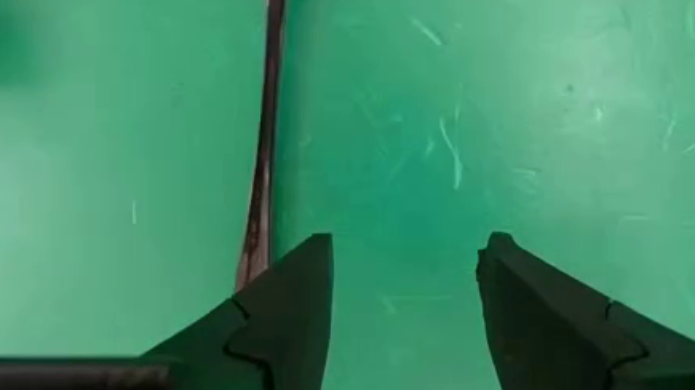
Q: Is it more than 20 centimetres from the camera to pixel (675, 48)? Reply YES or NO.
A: NO
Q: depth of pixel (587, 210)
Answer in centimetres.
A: About 14.7 centimetres
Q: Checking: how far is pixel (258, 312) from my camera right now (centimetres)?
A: About 7.1 centimetres
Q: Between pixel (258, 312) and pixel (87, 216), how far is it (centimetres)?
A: About 12.5 centimetres
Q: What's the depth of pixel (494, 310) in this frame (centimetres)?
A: About 9.3 centimetres
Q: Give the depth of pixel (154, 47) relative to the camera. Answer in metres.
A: About 0.160 metres
